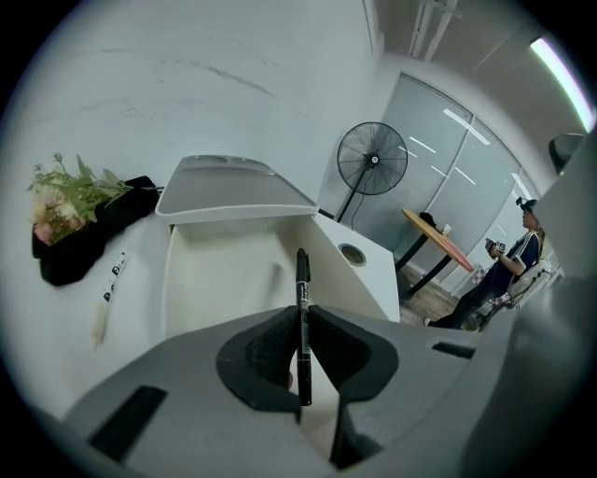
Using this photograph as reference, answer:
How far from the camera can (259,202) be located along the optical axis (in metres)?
0.159

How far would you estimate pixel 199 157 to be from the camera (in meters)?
0.246

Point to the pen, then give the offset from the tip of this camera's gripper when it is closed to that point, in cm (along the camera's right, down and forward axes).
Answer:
[302,304], offset (-0.5, 0.0, -0.3)

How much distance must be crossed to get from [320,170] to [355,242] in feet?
3.966

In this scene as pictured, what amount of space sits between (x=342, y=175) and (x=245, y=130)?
1.381 m

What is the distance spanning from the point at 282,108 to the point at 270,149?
19.3 cm

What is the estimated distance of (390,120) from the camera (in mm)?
1276

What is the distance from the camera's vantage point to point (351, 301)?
0.141 m

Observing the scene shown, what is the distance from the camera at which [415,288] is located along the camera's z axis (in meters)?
1.324

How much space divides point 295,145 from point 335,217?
1606 mm

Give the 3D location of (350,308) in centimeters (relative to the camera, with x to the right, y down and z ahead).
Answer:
(5.6, 7.7, 14.0)

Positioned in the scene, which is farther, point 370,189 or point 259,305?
point 370,189

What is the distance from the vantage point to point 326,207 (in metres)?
2.191

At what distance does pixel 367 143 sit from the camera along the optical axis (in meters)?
1.280

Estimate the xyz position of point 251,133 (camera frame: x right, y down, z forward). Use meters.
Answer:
(-0.180, -0.395, 0.446)

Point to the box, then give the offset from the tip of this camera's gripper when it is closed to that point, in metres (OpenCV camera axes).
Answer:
(229, 271), offset (-0.092, -0.014, 0.047)

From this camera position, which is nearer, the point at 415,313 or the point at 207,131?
the point at 207,131

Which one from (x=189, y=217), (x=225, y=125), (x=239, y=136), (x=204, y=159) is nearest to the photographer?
(x=189, y=217)

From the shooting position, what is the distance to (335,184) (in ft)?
6.408
